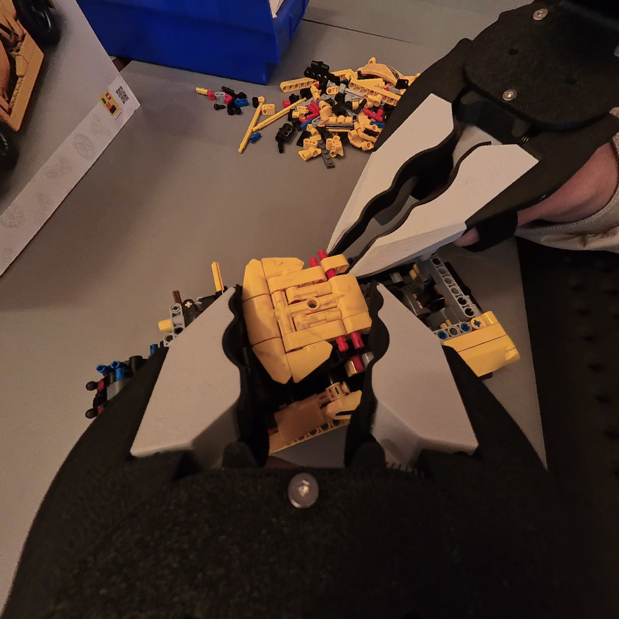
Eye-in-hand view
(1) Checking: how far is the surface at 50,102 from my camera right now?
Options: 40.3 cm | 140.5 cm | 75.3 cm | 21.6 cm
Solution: 21.6 cm
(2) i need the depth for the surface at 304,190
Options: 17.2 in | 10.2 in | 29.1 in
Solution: 10.2 in
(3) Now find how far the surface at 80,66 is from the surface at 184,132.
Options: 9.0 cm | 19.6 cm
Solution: 9.0 cm
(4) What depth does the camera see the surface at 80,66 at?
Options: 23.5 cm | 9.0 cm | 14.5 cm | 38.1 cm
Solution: 23.5 cm
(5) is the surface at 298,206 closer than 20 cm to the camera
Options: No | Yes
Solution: No
